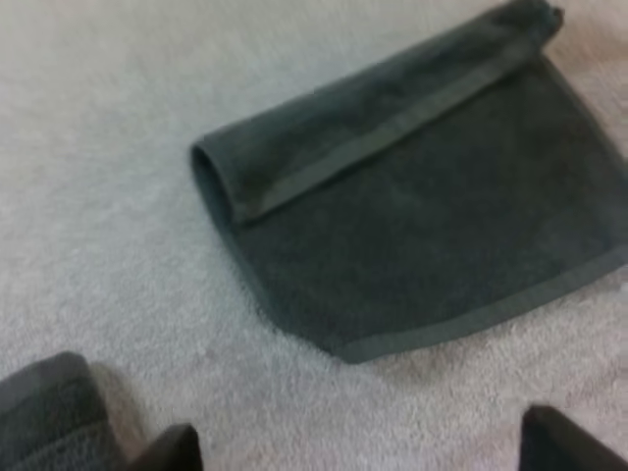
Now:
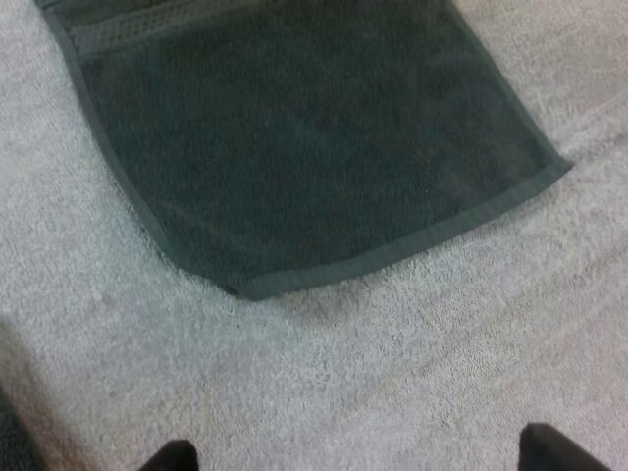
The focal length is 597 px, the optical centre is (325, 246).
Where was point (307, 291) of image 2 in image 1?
[401, 352]
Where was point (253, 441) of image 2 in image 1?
out of view
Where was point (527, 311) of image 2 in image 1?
out of view
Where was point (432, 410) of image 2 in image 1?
out of view
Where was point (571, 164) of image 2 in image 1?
out of view
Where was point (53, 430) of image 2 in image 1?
out of view
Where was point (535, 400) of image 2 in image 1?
out of view
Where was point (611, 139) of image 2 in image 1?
out of view
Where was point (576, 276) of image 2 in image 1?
out of view
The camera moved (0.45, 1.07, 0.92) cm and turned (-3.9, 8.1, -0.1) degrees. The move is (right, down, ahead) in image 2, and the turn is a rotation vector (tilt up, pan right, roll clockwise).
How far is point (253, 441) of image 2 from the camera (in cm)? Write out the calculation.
Same point in image 1: out of view, so can't triangulate
Estimated depth: about 35.0 cm
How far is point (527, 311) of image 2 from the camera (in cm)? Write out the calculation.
Same point in image 1: out of view, so can't triangulate
Estimated depth: about 39.8 cm
